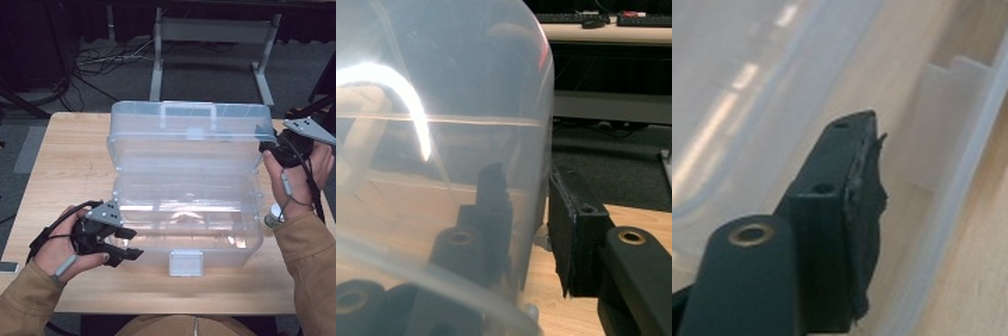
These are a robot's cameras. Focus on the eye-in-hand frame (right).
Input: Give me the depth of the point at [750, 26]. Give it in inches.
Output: approx. 10.3 in
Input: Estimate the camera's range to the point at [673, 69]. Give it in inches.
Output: approx. 9.9 in
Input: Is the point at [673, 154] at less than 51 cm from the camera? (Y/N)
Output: Y
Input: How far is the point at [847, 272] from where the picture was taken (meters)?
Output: approx. 0.083 m
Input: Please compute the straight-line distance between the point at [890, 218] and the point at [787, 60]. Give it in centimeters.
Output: approx. 9.4 cm
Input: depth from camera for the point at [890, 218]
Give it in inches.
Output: approx. 8.6 in
